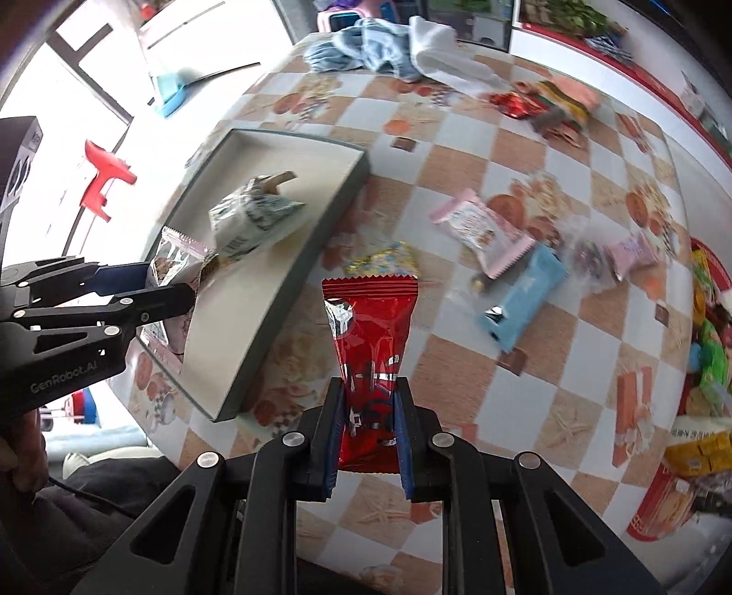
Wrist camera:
Query: Does the camera see the spot at pixel (256, 239) from a shorter distance than the spot at pixel (180, 106)? (Y/N)
Result: Y
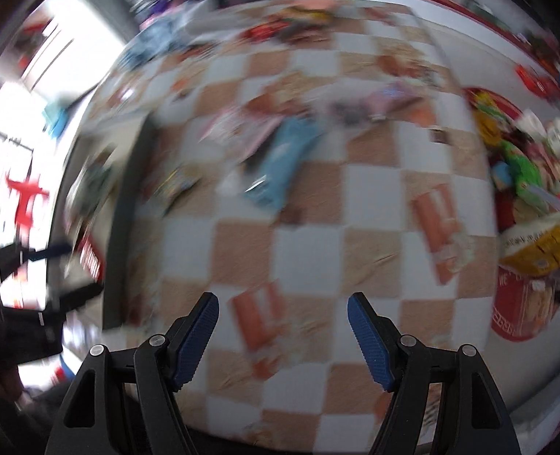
Query: Does the camera see the spot at pixel (176, 123) from a shorter distance than the spot at pixel (383, 138)? (Y/N)
Result: N
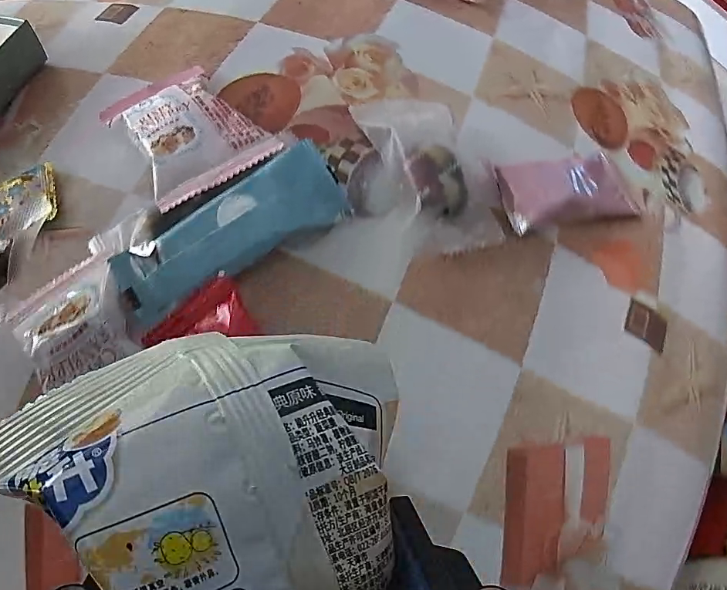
Query: Does the camera see the spot at pixel (214, 146) from a shorter distance than the spot at pixel (338, 3)? (Y/N)
Result: Y
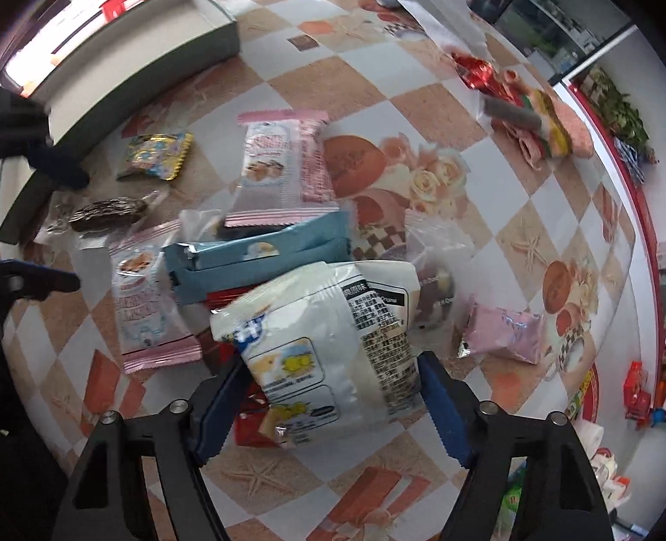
Query: Does the camera see the spot at pixel (273, 267) from a shorter distance than the spot at pixel (213, 78)? (Y/N)
Result: Y
